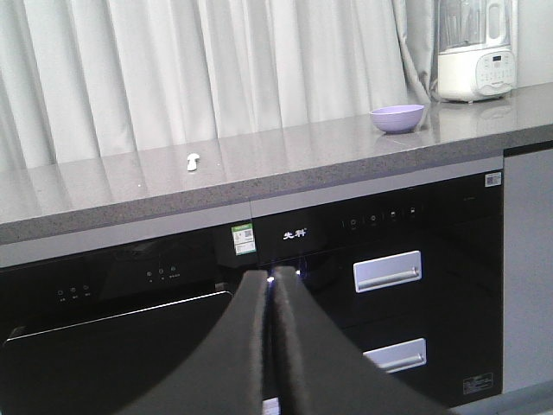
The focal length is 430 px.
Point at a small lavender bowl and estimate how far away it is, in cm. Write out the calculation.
Position in the image: (398, 118)
Endpoints: (373, 122), (420, 117)
Apparent size = √((420 − 373)² + (122 − 117)²) = 47 px
Physical size ≈ 11.3 cm
Distance = focal length × physical size / apparent size = 430 × 11.3 / 47 = 103.4 cm
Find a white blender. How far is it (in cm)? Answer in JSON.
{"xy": [477, 64], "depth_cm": 134.9}
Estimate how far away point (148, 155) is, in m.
1.33
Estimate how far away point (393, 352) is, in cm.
103.4
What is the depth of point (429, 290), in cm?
103.8
